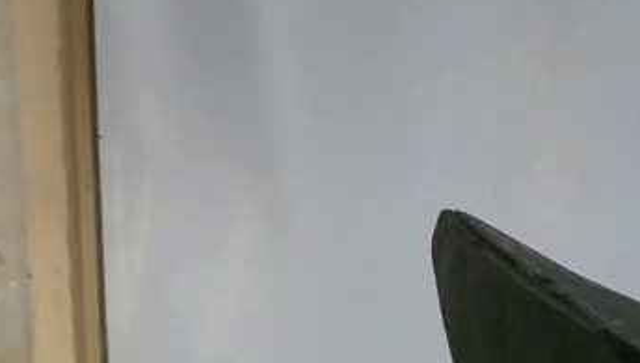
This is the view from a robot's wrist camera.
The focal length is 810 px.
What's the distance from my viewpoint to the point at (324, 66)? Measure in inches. 10.2 inches
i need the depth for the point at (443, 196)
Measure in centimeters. 27.5 centimeters
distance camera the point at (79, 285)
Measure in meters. 0.275 meters
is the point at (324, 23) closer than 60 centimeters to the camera yes
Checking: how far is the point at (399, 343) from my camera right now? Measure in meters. 0.290 meters
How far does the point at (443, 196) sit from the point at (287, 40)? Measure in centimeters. 7.3 centimeters
